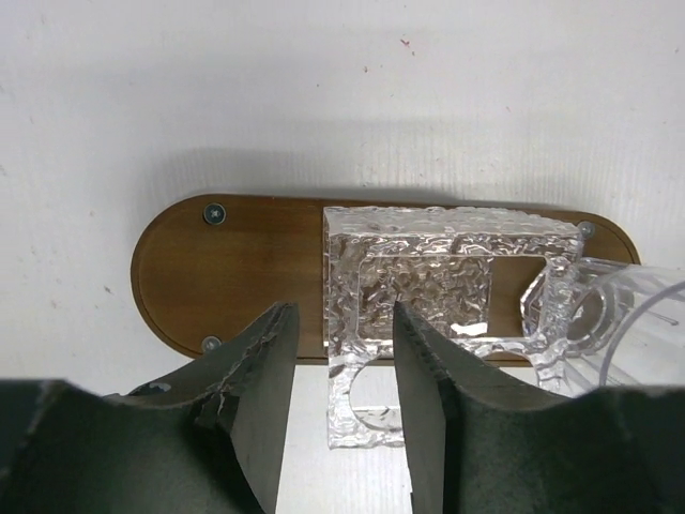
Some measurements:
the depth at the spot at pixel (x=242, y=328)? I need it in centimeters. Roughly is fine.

25 cm, roughly.

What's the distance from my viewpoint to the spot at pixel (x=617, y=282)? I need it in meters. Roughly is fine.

The camera is 0.19 m from the spot at pixel (x=617, y=282).

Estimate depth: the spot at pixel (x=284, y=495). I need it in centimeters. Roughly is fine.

The depth is 30 cm.

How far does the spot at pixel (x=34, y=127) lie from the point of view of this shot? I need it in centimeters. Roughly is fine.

24 cm from the camera.

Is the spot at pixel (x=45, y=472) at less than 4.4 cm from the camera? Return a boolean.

True

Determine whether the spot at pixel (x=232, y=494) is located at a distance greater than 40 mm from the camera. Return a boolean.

True

